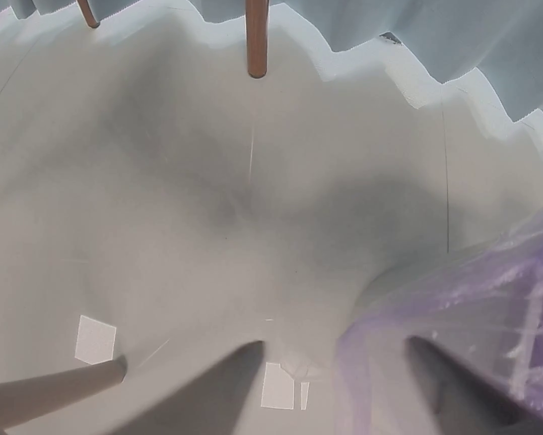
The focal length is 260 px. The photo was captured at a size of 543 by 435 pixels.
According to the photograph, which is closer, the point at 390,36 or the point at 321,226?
the point at 321,226

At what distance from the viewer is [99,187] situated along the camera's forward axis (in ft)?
1.03

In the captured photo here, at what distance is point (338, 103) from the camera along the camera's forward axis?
359mm

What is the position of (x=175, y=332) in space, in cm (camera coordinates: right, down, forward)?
(-10.9, 12.5, 27.6)

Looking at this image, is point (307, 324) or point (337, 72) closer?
point (307, 324)

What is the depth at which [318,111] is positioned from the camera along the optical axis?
35.3 cm

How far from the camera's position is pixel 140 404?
254mm

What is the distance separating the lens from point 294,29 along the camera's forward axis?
1.301ft

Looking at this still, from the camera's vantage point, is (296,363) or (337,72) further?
(337,72)

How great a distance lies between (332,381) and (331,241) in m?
0.17

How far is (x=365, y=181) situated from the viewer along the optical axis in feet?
1.08

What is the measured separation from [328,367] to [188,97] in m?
0.39

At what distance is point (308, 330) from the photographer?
0.918 ft

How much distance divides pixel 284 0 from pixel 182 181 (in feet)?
1.15

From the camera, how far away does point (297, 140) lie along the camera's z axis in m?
0.34

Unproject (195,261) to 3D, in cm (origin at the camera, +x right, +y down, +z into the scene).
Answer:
(-8.7, 4.9, 29.7)

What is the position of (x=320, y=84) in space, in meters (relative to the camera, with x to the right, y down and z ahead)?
(0.069, -0.203, 0.366)

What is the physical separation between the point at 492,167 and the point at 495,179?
0.02 metres

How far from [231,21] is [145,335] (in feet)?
1.59

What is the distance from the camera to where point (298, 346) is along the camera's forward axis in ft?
0.90

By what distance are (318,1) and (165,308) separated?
17.99 inches
